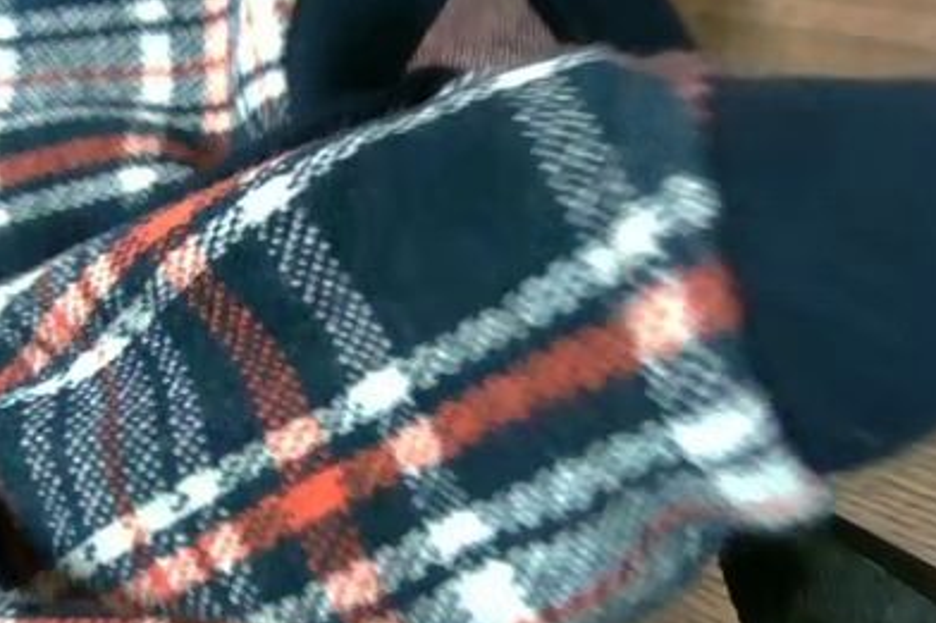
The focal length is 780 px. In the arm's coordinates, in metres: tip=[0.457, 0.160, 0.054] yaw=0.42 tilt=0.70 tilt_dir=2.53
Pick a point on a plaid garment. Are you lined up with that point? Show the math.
Plaid garment: at (359, 416)
Going straight down, the gripper lands at: (367, 518)
Gap right in the picture ~ 0.006 m
Gap up in the picture ~ 0.014 m
Picture right, in the arm's axes = (cos(yaw), sin(yaw)) = (cos(0.42), sin(0.42)) = (0.913, 0.408)
Picture up, in the arm's axes = (-sin(yaw), cos(yaw)) = (-0.408, 0.913)
Move = gap right * picture right + gap up * picture up = 0.006 * (0.913, 0.408) + 0.014 * (-0.408, 0.913) = (0.000, 0.015) m
Target = tip + move = (0.457, 0.160) + (0.000, 0.015) = (0.457, 0.175) m
Length of the move = sqrt(0.000**2 + 0.015**2) = 0.015 m
Lined up (within 0.02 m)? 0.015 < 0.02, so yes
